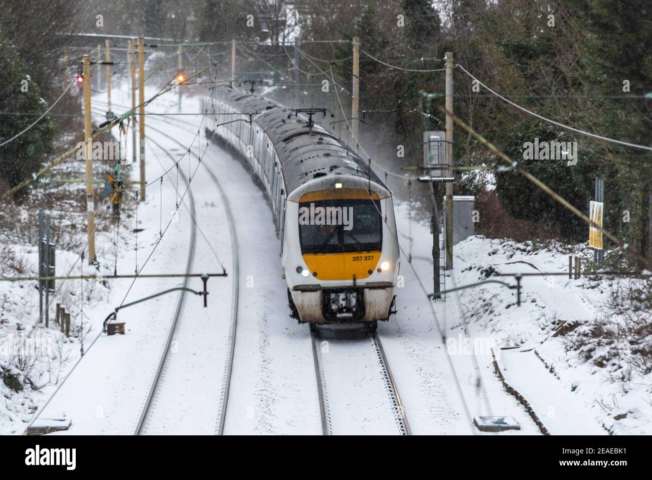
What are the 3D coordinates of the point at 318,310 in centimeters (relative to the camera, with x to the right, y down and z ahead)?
(-14, 133, 1584)

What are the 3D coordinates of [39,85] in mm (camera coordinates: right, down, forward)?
(-11649, -6309, 34188)

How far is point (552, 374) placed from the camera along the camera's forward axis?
1347 cm

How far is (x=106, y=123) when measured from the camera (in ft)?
69.5

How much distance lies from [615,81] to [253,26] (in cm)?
4895

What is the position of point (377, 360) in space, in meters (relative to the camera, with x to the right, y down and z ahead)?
(0.92, 2.16, 15.02)

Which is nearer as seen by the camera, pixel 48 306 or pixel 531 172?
pixel 48 306

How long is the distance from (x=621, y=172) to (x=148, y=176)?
74.7ft

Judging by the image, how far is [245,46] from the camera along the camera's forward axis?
60.9 m

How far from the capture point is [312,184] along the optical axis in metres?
15.7

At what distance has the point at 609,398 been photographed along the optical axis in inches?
465

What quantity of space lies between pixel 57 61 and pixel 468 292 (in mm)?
31133

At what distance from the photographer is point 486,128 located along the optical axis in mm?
27766

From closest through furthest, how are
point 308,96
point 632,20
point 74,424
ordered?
point 74,424 → point 632,20 → point 308,96

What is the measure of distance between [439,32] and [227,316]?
2140 cm

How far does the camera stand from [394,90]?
3391 cm

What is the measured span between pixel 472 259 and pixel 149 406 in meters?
9.76

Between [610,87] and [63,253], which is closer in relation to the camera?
[610,87]

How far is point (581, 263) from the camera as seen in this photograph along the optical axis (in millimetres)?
17172

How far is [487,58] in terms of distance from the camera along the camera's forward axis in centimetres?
2869

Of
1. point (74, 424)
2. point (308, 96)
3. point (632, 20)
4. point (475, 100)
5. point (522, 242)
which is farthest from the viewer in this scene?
point (308, 96)

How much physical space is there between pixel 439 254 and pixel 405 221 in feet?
28.3

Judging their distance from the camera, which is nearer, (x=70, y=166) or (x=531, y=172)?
(x=531, y=172)
